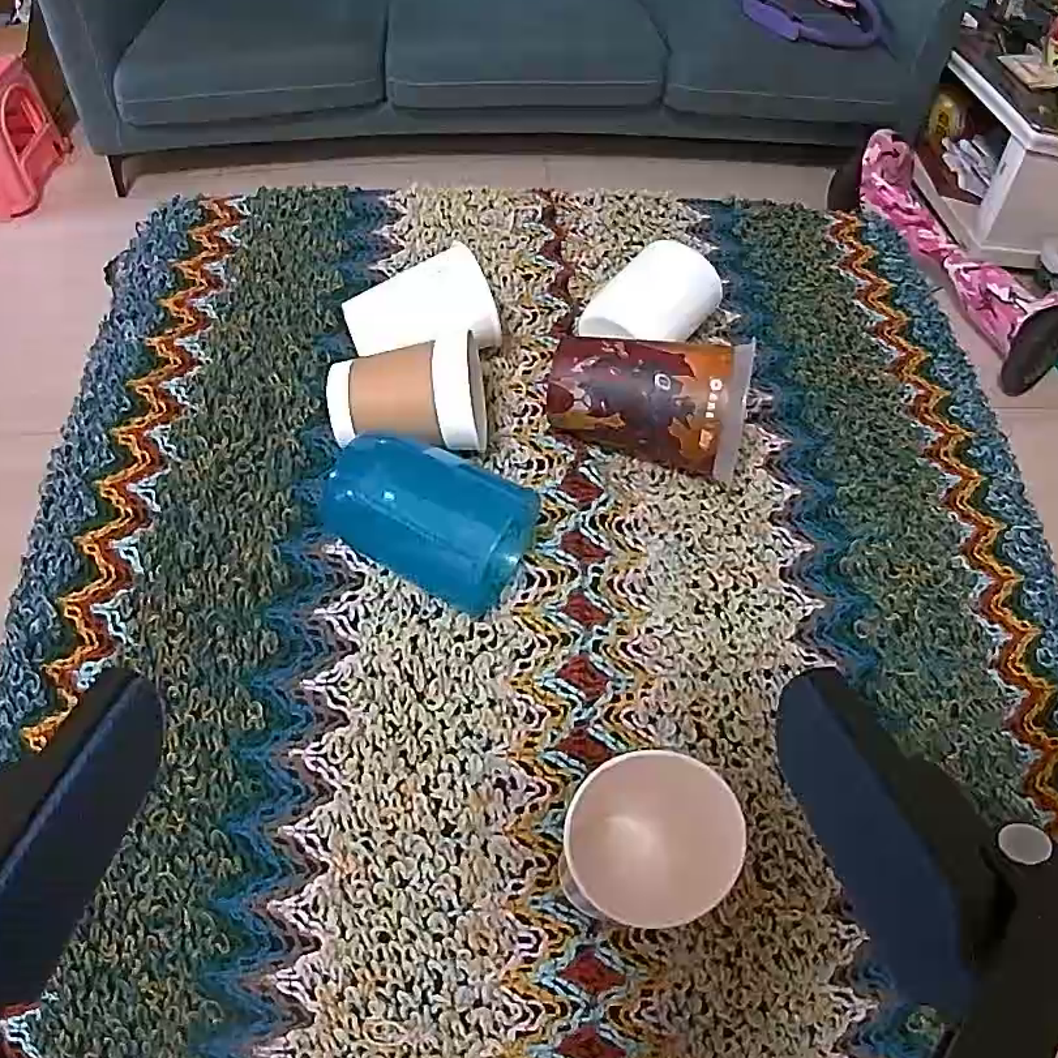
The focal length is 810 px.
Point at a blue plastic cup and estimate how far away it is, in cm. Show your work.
Position in the image: (441, 521)
Edge pixels: (397, 572), (455, 456)
Size in the image = √((455 - 397)² + (572 - 456)²) = 130 px
True size ≈ 6.5 cm
Depth = focal length · true size / size in the image = 810 · 6.5 / 130 = 40.5 cm
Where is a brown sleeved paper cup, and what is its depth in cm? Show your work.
Position in the image: (672, 403)
Edge pixels: (546, 381), (744, 412)
Size in the image = √((744 - 546)² + (412 - 381)²) = 200 px
True size ≈ 11.2 cm
Depth = focal length · true size / size in the image = 810 · 11.2 / 200 = 45.4 cm
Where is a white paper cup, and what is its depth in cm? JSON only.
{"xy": [658, 834], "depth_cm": 27.4}
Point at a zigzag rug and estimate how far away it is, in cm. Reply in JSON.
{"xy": [332, 939], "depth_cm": 31.7}
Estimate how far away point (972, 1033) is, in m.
0.04
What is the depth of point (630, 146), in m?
1.69
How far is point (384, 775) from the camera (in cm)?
36.7
